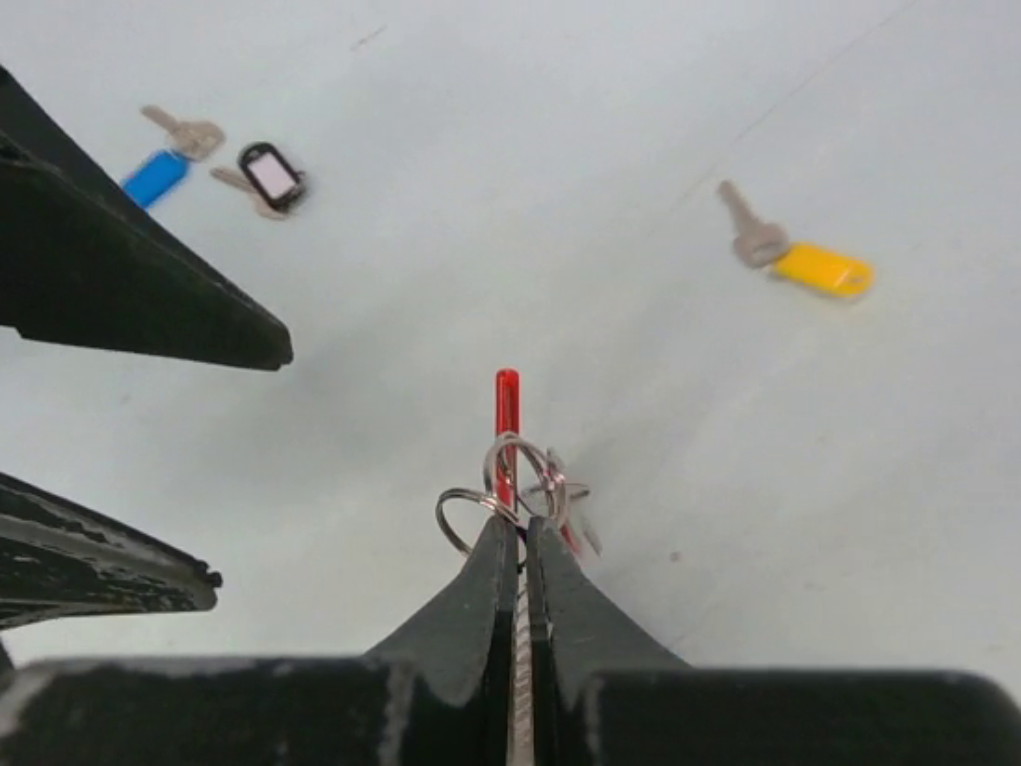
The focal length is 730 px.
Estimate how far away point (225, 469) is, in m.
0.329
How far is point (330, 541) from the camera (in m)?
0.317
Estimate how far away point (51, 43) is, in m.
0.419
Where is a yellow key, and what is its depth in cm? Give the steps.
Pixel: (815, 268)
Edges: (785, 257), (869, 285)
Span in pixels = √((869 - 785)² + (285 - 257)²) = 89 px
Physical span ≈ 4.1 cm
Depth = focal length · physical span / span in pixels = 730 · 4.1 / 89 = 33.6 cm
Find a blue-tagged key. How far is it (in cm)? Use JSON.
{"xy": [168, 168], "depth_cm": 38.1}
